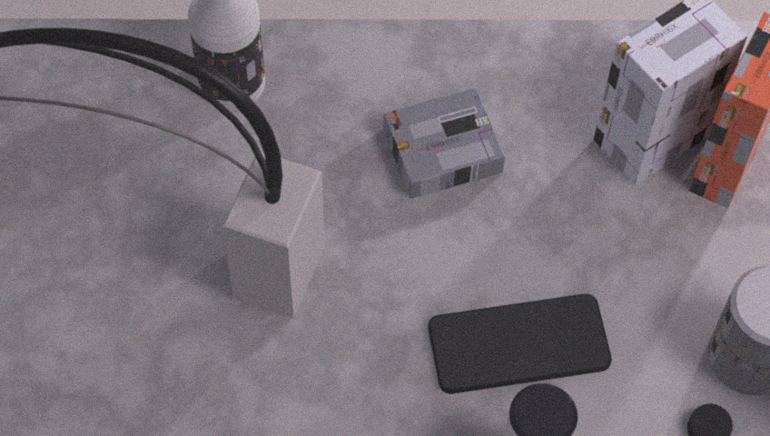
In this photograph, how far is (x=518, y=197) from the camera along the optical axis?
1.51 meters

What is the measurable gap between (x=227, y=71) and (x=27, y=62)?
0.702ft

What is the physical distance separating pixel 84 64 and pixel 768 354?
69.0cm

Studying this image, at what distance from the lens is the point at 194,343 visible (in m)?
1.44

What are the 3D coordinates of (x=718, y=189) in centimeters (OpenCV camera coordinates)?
(30.1, -2.6, 149.0)

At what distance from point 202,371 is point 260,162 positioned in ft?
0.66

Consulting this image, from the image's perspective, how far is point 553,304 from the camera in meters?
1.45

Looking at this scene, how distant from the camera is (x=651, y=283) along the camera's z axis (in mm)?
1472

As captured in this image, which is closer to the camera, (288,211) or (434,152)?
(288,211)

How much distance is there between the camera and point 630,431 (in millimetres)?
1405

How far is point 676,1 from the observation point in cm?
243.9

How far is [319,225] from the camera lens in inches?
56.21

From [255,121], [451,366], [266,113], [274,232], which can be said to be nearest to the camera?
[255,121]

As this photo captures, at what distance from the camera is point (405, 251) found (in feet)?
4.87

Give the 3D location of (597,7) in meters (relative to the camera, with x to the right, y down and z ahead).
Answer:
(0.313, -0.309, 2.432)

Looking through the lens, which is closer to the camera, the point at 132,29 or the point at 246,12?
the point at 246,12

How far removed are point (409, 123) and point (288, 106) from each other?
0.12 m

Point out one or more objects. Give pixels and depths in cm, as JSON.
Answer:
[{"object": "box", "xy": [443, 143], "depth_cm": 150.4}]
